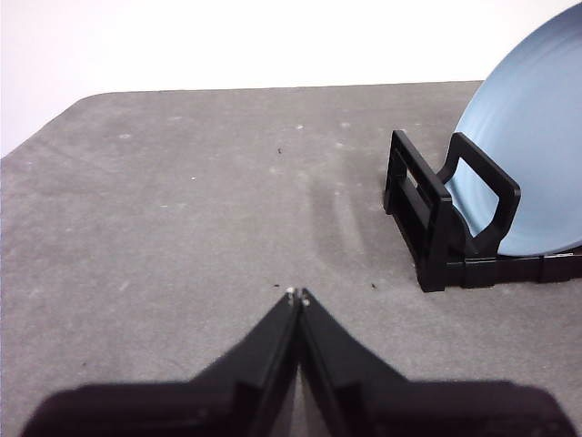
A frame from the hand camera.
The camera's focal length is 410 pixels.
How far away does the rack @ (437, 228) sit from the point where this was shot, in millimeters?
Close to 276 mm.

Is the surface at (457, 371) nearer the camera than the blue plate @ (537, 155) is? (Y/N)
Y

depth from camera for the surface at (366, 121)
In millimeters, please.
It's about 591 mm away.

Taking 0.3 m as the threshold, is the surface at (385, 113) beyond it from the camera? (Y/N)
Y

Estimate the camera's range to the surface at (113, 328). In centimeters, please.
Estimated at 27.5 cm.

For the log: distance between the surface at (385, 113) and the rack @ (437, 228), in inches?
My estimate is 14.9 in.

